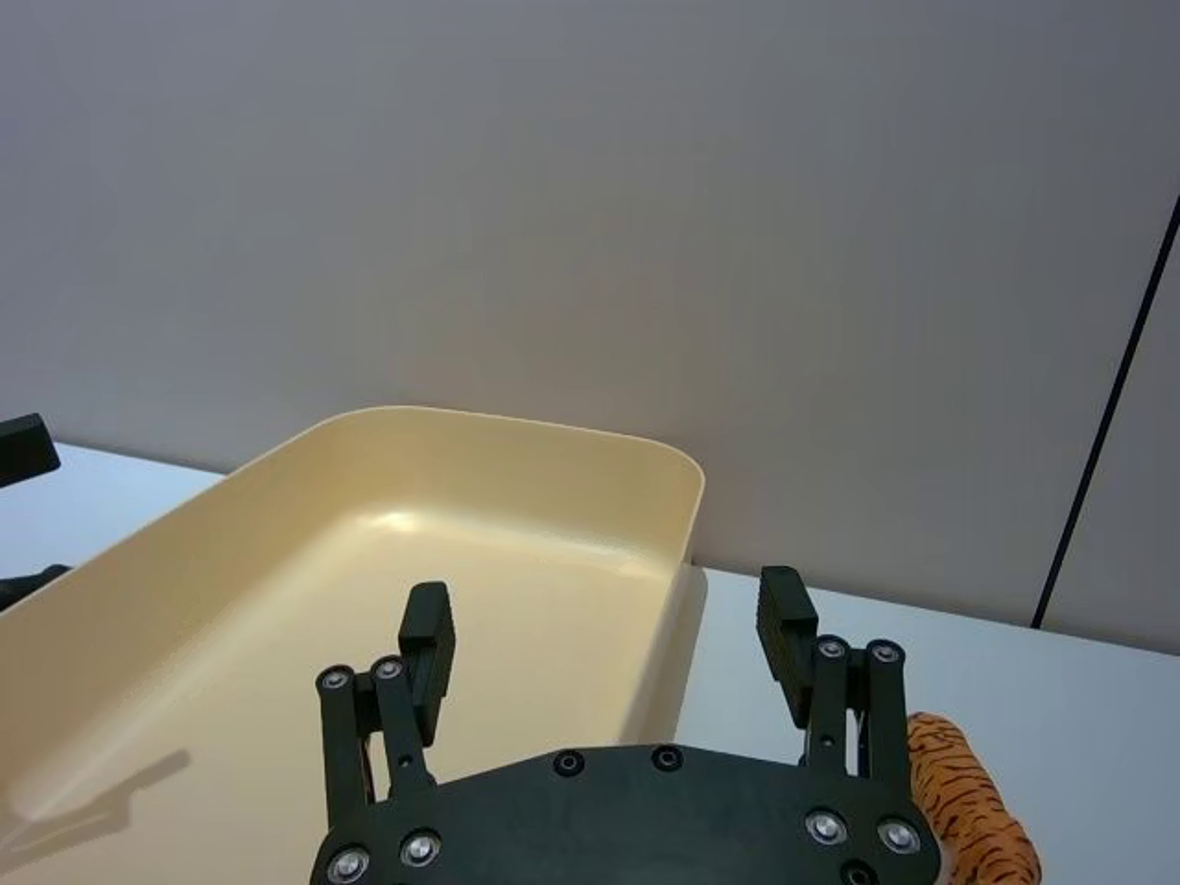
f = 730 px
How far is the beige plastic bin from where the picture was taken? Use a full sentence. The depth of the beige plastic bin is 343 millimeters.
